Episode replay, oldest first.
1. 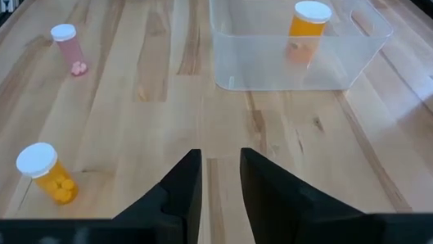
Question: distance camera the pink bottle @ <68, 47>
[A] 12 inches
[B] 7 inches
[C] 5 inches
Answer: A

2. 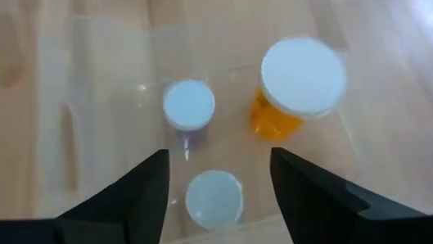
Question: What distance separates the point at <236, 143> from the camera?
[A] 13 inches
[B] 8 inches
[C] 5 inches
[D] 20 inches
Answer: B

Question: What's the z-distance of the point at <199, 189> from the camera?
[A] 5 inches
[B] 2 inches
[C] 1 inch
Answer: A

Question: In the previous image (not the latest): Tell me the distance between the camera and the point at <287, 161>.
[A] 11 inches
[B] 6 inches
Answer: A

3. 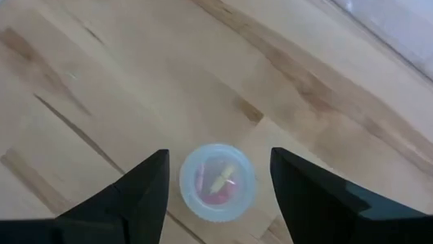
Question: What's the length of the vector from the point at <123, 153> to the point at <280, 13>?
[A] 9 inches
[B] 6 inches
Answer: B

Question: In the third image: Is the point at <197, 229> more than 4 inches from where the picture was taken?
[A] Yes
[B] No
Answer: A

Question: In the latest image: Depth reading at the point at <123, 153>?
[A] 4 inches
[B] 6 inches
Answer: B

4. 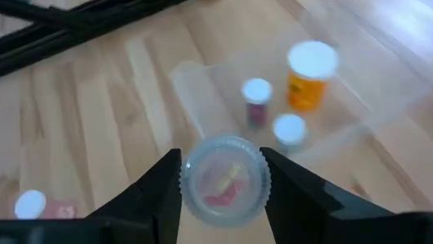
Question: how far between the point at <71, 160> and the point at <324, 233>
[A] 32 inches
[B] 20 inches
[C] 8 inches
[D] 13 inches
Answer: D

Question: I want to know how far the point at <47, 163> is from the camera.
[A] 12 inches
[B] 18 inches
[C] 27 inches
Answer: A

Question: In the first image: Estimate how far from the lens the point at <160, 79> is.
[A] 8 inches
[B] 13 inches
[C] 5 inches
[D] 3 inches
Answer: B

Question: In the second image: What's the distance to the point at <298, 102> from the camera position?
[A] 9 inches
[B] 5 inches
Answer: B

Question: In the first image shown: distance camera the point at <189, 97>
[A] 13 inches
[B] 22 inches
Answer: A

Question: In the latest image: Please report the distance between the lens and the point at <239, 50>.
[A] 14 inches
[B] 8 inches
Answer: A

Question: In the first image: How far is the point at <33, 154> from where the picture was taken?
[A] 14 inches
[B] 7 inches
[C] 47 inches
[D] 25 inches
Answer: B

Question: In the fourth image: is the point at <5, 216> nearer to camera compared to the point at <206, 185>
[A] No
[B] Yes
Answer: A

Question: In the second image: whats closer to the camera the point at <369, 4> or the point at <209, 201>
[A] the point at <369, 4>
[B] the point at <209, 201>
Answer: B

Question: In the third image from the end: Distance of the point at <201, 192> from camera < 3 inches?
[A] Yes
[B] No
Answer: B

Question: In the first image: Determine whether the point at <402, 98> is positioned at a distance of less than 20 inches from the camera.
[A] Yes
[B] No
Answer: A

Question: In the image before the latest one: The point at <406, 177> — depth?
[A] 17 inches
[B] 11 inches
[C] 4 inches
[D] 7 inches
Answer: D

